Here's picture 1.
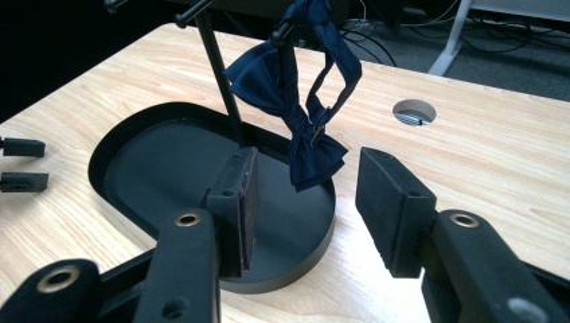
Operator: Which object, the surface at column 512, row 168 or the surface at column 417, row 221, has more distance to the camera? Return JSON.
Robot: {"result": "surface at column 512, row 168"}
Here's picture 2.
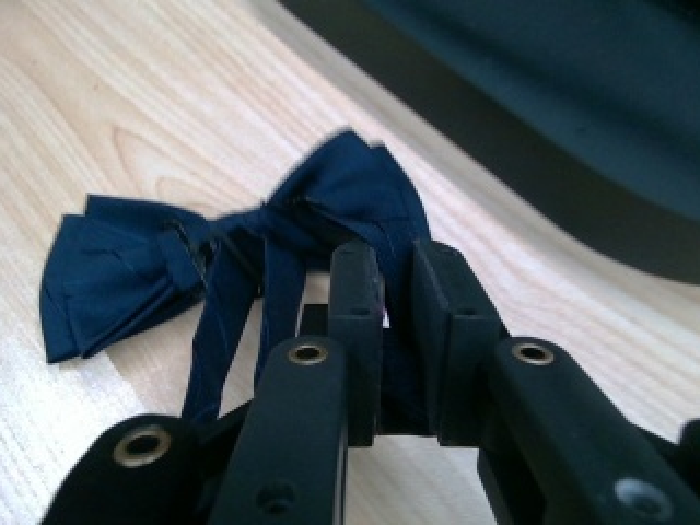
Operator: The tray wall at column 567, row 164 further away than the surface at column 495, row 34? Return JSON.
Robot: {"result": false}
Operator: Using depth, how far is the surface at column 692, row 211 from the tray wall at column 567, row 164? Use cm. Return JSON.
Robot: {"result_cm": 6.1}
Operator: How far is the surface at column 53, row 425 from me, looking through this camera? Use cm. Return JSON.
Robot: {"result_cm": 12.5}
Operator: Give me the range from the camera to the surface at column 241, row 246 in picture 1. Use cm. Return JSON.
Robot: {"result_cm": 7.5}
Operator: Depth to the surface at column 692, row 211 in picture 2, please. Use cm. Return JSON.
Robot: {"result_cm": 16.7}
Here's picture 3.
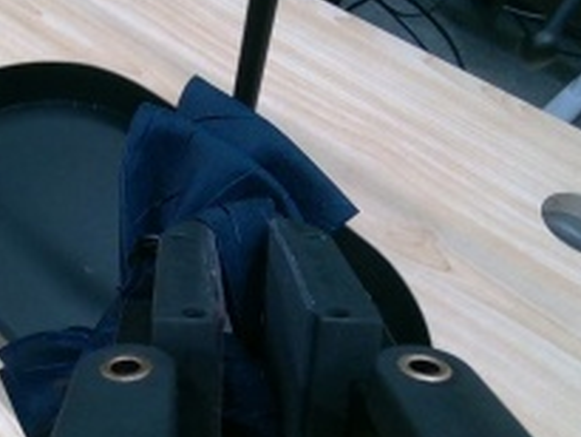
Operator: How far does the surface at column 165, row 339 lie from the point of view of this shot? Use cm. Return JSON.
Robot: {"result_cm": 7.5}
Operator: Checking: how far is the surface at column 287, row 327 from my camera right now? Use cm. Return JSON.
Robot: {"result_cm": 8.9}
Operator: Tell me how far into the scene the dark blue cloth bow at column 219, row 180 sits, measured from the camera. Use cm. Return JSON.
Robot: {"result_cm": 13.2}
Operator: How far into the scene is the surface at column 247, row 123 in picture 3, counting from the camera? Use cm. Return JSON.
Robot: {"result_cm": 14.8}
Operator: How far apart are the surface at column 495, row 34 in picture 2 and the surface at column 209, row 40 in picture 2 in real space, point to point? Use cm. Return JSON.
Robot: {"result_cm": 12.6}
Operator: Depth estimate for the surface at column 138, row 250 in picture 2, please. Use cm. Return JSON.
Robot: {"result_cm": 13.4}
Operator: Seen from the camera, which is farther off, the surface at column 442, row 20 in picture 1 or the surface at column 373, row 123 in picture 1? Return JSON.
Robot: {"result": "surface at column 442, row 20 in picture 1"}
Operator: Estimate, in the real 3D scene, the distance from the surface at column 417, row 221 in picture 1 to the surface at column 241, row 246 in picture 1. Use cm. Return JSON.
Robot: {"result_cm": 4.5}
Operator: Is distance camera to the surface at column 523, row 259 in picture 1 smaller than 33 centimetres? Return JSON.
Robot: {"result": true}
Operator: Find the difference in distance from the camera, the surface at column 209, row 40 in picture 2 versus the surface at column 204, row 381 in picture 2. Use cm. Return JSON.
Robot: {"result_cm": 9.2}
